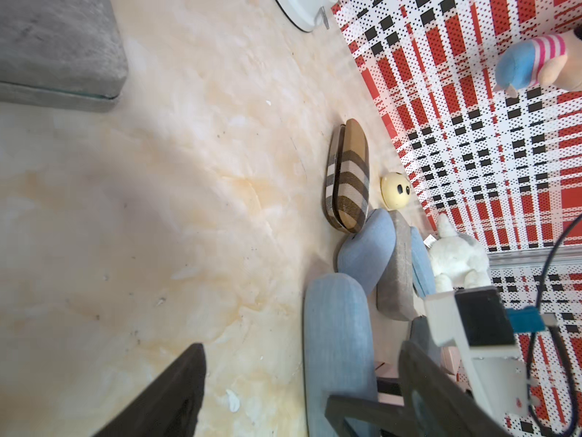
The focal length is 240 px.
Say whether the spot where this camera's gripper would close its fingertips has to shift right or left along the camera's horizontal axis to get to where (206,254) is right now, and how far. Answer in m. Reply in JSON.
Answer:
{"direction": "left", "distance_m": 0.063}

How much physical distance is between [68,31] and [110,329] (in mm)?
131

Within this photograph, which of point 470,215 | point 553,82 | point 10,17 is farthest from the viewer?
point 470,215

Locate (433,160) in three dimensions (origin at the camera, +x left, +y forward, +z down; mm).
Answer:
(-395, 661, -151)

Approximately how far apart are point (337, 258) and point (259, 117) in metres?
0.17

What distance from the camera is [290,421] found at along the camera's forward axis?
0.20 metres

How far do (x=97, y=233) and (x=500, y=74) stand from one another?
1.925 feet

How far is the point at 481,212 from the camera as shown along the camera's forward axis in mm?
716

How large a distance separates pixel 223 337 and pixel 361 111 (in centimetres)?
42.8

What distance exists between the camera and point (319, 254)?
0.28 metres

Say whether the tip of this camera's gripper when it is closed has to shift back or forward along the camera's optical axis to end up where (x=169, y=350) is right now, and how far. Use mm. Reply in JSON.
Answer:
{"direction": "forward", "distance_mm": 53}

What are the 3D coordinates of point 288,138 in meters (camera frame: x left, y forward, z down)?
(0.002, 0.273, -0.083)

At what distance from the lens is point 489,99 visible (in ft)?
1.68

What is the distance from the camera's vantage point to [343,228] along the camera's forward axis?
0.29 metres

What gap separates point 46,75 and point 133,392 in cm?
14.5

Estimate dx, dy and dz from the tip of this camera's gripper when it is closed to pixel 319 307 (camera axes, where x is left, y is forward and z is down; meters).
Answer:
(-0.022, 0.131, 0.027)

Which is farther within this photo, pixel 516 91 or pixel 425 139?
pixel 425 139

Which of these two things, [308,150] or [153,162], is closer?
[153,162]

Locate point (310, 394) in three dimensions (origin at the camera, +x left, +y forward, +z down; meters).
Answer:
(-0.017, 0.215, 0.144)

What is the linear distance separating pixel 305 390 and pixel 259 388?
0.182 feet

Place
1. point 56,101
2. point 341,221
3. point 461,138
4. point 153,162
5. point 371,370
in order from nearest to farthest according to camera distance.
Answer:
point 56,101, point 153,162, point 371,370, point 341,221, point 461,138

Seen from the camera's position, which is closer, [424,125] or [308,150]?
[308,150]

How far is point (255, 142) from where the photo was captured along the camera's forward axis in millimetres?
233

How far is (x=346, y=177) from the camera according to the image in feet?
0.94

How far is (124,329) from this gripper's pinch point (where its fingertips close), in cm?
10.0

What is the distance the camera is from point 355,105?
0.44m

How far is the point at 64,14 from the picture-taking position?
11.0 centimetres
